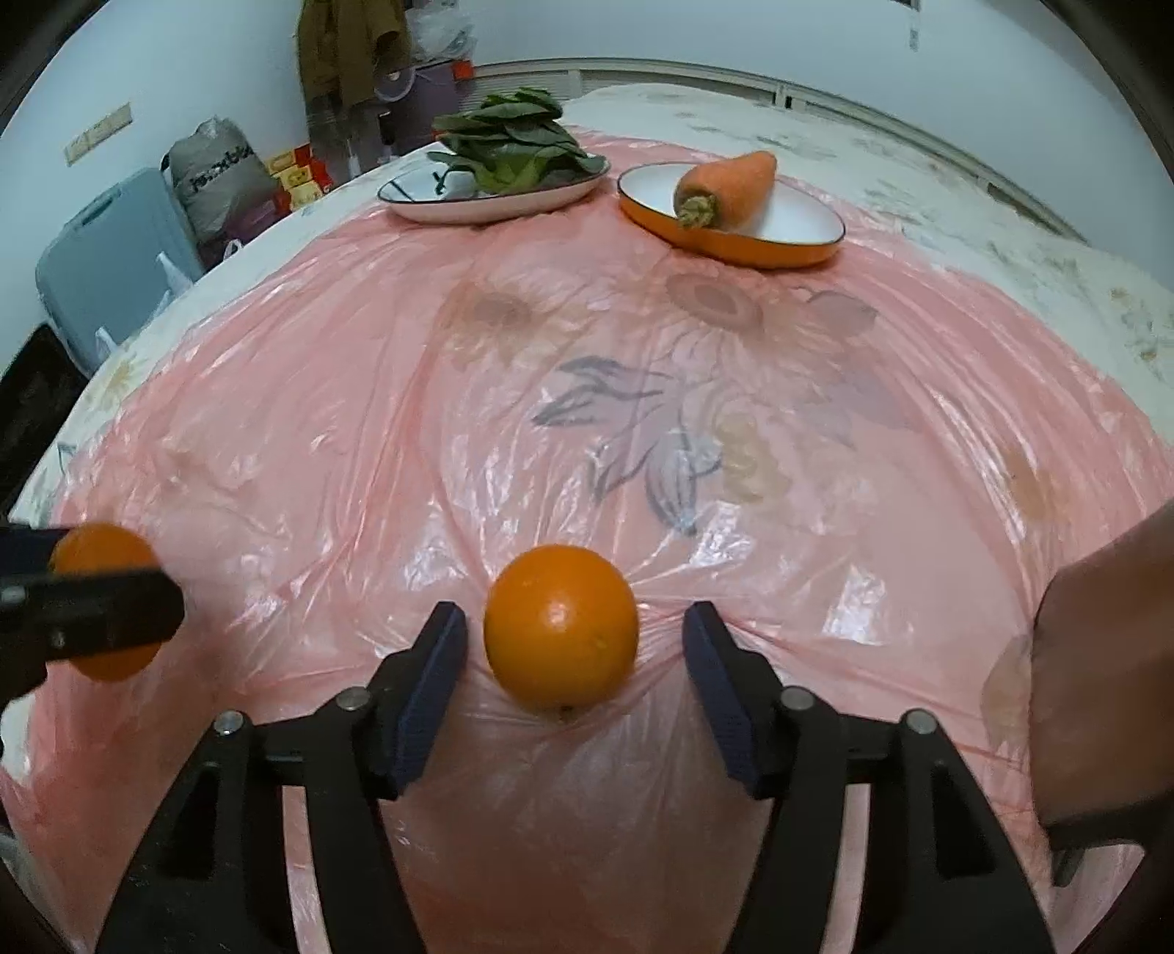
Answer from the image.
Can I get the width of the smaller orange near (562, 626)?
I'd estimate 3.7 cm.
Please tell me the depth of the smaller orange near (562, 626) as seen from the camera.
9.6 cm or so.
